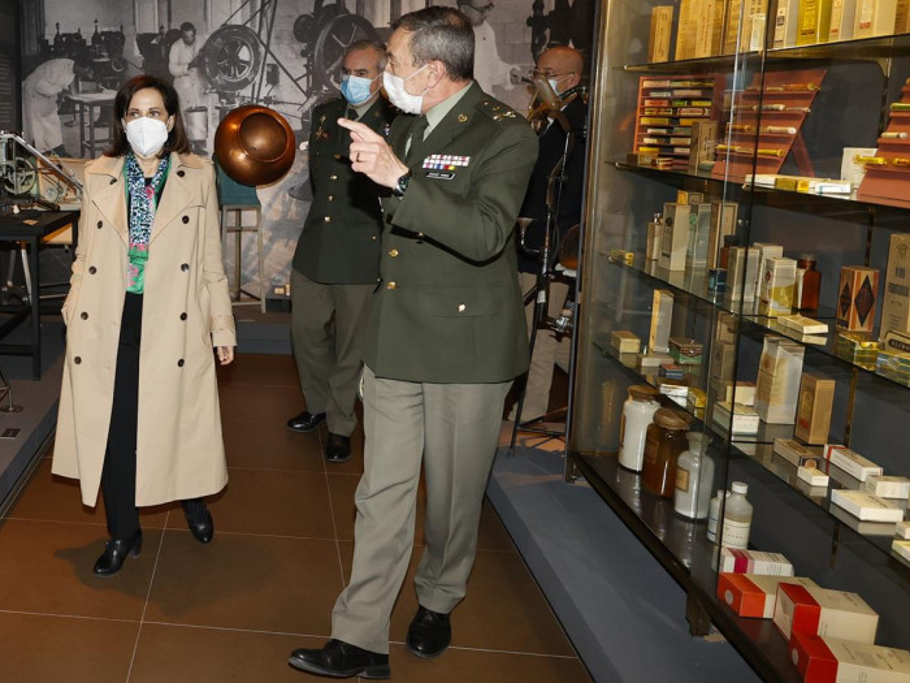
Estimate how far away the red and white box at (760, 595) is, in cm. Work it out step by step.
Opposite edges: (718, 579), (815, 585)
Physical size: about 26.2 cm
Apparent size = sqrt((815 - 718)^2 + (585 - 579)^2) = 97 px
Focal length: about 1060 px
Depth = focal length * physical size / apparent size = 1060 * 26.2 / 97 = 286.3 cm
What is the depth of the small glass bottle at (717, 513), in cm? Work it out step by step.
Opposite edges: (721, 489), (710, 541)
Physical size: about 15.8 cm
Apparent size = sqrt((721 - 710)^2 + (541 - 489)^2) = 53 px
Depth = focal length * physical size / apparent size = 1060 * 15.8 / 53 = 316.0 cm
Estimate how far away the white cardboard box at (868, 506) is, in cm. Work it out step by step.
Opposite edges: (830, 494), (901, 520)
Physical size: about 18.0 cm
Apparent size = sqrt((901 - 830)^2 + (520 - 494)^2) = 76 px
Depth = focal length * physical size / apparent size = 1060 * 18.0 / 76 = 251.1 cm
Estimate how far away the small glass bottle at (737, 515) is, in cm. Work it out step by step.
Opposite edges: (740, 481), (732, 548)
Physical size: about 19.6 cm
Apparent size = sqrt((740 - 732)^2 + (548 - 481)^2) = 67 px
Depth = focal length * physical size / apparent size = 1060 * 19.6 / 67 = 310.1 cm
